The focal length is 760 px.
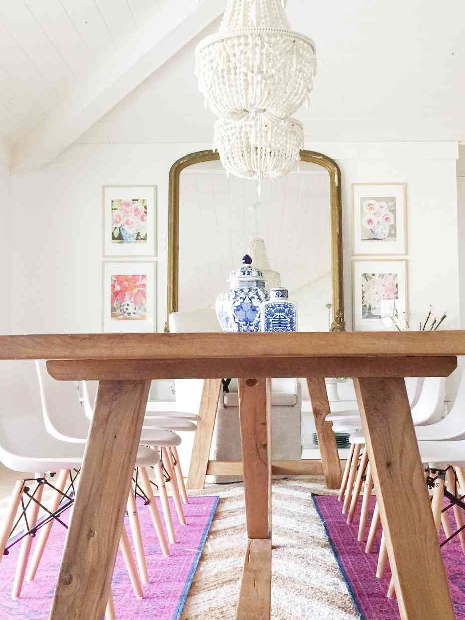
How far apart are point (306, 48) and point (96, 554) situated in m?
2.35

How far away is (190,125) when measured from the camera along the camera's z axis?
578 cm

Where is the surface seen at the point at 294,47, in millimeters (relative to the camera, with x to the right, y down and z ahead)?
(250, -1062, 3044)

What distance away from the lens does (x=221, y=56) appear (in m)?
3.05

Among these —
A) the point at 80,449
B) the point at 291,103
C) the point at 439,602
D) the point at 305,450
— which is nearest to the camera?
the point at 439,602

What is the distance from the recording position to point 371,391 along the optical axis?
1455 millimetres

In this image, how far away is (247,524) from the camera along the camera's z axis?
2756mm

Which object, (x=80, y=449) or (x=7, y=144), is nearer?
(x=80, y=449)

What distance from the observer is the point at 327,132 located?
19.2ft

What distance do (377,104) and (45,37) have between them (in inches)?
96.4

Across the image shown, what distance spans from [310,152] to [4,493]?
134 inches

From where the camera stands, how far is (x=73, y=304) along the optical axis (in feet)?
19.3

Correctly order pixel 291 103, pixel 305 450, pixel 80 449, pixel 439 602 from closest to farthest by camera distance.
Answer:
1. pixel 439 602
2. pixel 80 449
3. pixel 291 103
4. pixel 305 450

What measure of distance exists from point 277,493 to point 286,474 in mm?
173

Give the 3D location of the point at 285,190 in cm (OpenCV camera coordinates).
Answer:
(42, -94, 591)

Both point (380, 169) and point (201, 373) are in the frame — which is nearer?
point (201, 373)

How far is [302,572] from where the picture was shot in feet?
7.52

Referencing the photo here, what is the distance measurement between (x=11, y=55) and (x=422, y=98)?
290cm

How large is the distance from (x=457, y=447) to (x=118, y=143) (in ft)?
14.7

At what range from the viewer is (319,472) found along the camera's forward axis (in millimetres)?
3769

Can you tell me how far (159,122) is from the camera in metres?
5.77

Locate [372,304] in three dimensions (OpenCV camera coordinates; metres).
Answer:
(1.08, -0.04, 5.82)
